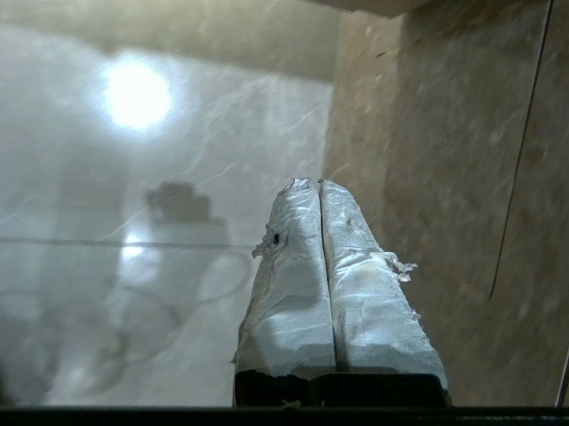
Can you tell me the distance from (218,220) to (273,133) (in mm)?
194

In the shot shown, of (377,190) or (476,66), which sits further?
(377,190)

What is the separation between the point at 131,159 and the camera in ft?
2.111

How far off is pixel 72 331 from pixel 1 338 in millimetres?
105

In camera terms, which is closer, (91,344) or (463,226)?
(463,226)

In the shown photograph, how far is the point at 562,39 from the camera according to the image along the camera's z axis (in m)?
0.331

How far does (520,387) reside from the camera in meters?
0.353

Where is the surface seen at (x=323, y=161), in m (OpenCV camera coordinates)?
(0.077, -0.102, 0.759)

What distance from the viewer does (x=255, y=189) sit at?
28.48 inches

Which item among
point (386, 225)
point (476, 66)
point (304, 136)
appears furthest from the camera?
point (304, 136)

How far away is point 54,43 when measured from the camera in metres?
0.580

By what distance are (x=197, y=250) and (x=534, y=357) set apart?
53.7 centimetres

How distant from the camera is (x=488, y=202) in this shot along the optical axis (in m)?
0.396

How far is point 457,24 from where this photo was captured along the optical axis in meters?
0.446

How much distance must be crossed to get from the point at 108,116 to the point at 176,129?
0.110 metres

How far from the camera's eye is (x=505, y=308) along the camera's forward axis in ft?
1.224

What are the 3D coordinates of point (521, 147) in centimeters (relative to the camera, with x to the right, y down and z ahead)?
(22.7, -6.3, 36.4)

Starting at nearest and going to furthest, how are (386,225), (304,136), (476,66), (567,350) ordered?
(567,350) < (476,66) < (386,225) < (304,136)

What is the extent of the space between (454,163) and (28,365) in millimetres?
744

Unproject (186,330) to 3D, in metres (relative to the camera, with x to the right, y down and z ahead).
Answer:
(-0.189, 0.225, 0.729)

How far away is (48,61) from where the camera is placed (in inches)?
22.89

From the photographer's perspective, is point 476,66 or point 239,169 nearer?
point 476,66

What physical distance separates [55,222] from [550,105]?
68.5 centimetres
